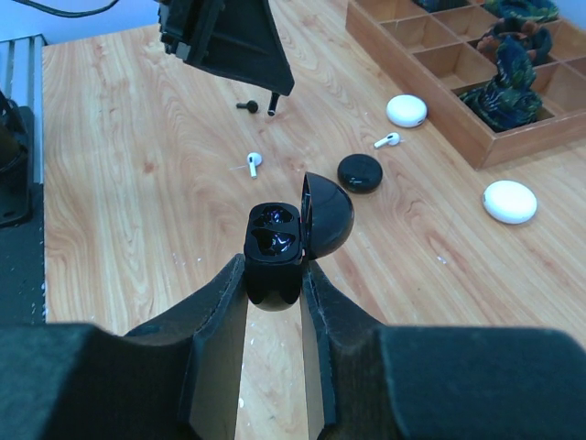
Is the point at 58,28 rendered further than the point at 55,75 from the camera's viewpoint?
Yes

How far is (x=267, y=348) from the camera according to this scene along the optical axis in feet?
0.95

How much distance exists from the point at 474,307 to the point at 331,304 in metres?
0.27

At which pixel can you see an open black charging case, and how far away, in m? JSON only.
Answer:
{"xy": [275, 246], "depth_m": 0.125}

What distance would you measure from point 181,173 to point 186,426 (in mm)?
368

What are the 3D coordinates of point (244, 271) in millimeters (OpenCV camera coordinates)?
(-16, 19, 124)

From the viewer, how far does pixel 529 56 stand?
0.43m

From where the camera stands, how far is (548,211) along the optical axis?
370 millimetres

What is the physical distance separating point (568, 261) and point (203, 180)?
37.7 cm

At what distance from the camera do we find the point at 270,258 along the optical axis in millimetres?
118

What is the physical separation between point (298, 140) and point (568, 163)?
315mm

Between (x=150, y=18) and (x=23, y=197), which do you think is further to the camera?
(x=150, y=18)

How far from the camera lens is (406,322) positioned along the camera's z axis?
303mm

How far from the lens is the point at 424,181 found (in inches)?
15.60

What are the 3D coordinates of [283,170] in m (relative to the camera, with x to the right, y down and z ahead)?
(-0.008, -0.053, 0.407)

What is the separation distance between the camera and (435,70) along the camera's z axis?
19.46 inches

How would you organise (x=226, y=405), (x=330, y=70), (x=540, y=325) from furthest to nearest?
1. (x=330, y=70)
2. (x=540, y=325)
3. (x=226, y=405)

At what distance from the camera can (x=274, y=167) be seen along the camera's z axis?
1.349ft
